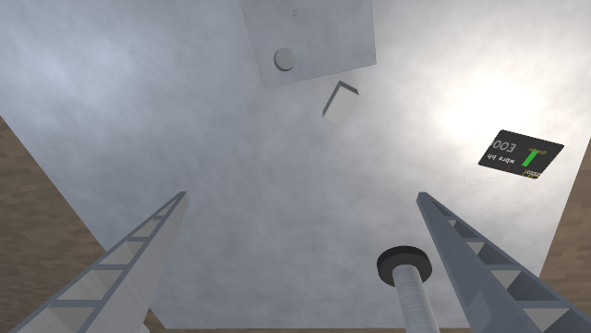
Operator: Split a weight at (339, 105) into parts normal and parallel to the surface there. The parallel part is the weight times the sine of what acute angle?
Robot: Around 0°
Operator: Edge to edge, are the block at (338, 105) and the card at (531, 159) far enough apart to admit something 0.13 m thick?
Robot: Yes
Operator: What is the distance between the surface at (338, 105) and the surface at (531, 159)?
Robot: Around 0.27 m
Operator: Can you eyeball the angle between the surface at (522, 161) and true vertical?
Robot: Around 90°
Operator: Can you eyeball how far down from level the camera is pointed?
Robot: Around 59°
